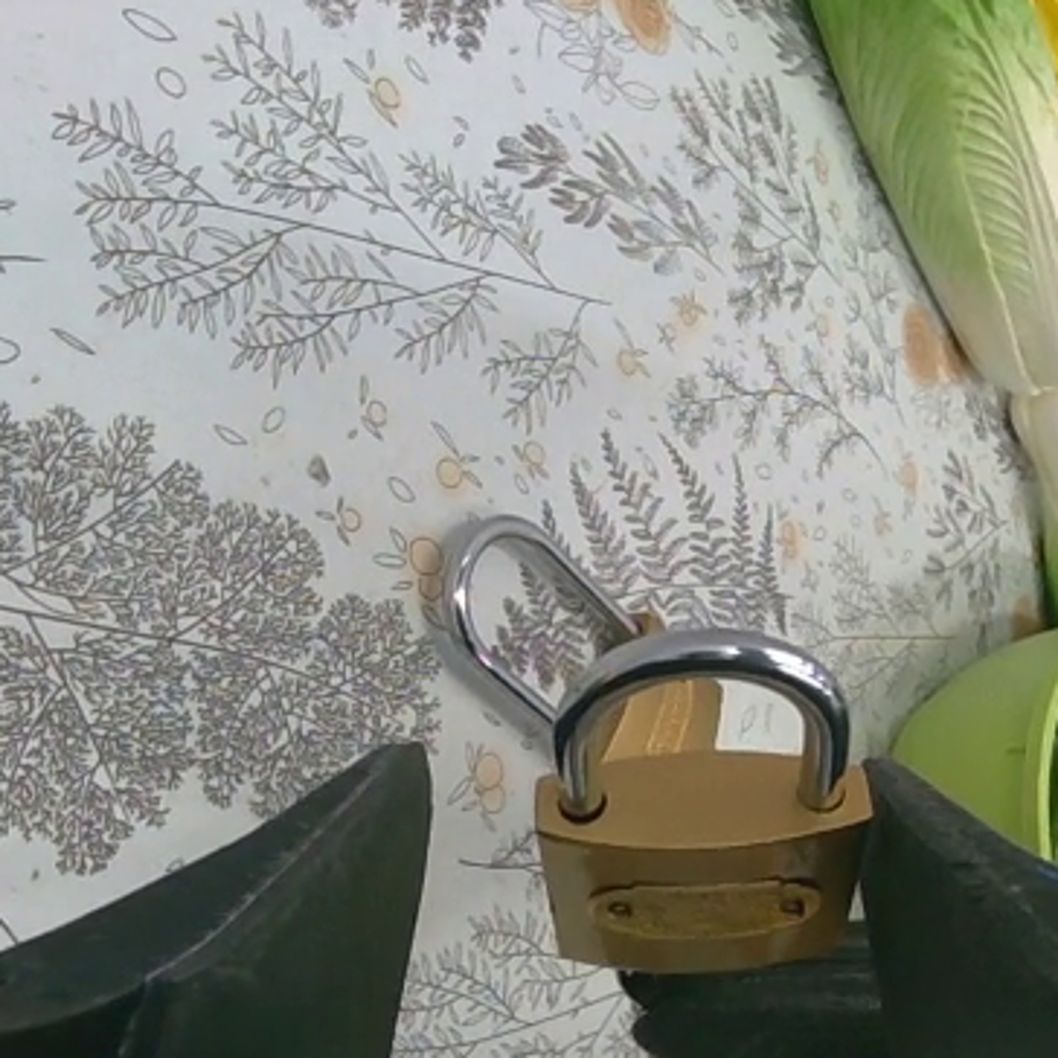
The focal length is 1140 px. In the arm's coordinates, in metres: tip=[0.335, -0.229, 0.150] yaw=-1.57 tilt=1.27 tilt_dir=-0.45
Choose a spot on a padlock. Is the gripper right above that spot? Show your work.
Padlock: pixel (701, 858)
Where the gripper would land: (638, 781)
Error right in the image ≈ -0.009 m (measured parallel to the ground, though from here the point appears right of the landing spot)
Error up in the image ≈ -0.010 m
Image right, in the arm's axes = (cos(yaw), sin(yaw)) = (cos(-1.57), sin(-1.57)) = (0.001, -1.000)
Image up, in the arm's axes = (-sin(yaw), cos(yaw)) = (1.000, 0.001)
Move = error right × image right + error up × image up = -0.009 × (0.001, -1.000) + (-0.010) × (1.000, 0.001) = (-0.010, 0.009) m
Goal = tip + move = (0.335, -0.229) + (-0.010, 0.009) = (0.325, -0.220) m
Distance to move = √((-0.010)² + 0.009²) = 0.013 m
Lined up (within 0.02 m)? 0.013 < 0.02, so yes
